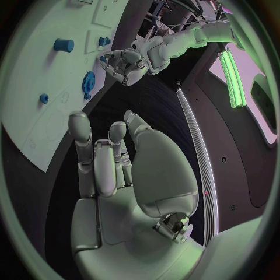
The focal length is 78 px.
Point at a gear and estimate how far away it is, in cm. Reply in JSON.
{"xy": [88, 81], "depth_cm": 19.7}
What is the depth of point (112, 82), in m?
0.508
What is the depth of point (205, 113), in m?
1.489
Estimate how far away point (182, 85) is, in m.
2.547
